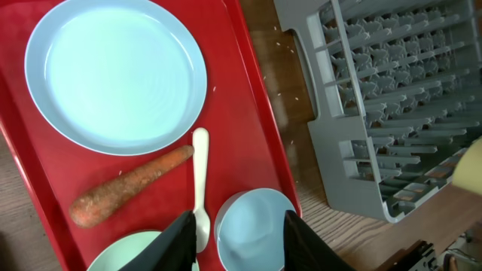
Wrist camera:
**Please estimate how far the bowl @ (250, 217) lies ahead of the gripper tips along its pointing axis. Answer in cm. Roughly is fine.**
19 cm

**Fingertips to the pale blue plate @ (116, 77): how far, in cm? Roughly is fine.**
26 cm

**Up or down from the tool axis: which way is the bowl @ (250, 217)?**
down

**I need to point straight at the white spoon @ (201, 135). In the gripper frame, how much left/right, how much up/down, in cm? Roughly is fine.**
left by 5 cm; down by 7 cm

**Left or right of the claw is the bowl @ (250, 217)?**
right

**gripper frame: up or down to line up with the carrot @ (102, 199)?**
down

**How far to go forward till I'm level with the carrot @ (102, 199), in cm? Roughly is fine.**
12 cm

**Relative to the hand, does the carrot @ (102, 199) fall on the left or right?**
left

